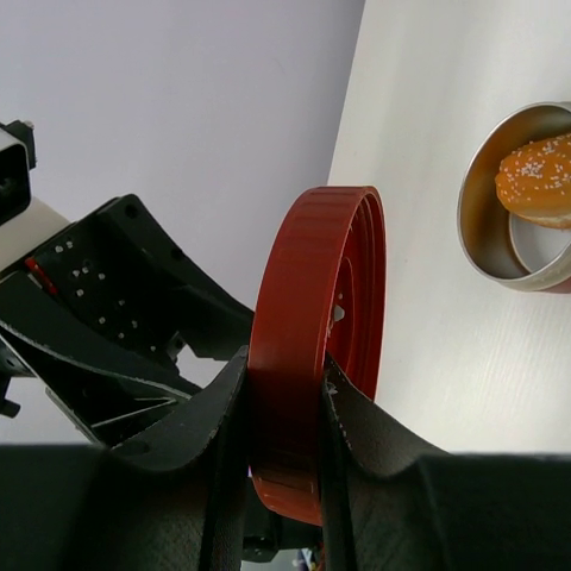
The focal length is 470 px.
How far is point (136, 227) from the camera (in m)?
0.232
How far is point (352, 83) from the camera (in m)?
0.675
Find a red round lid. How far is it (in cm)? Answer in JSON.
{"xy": [324, 282], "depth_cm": 11.7}
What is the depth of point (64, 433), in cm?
76.0
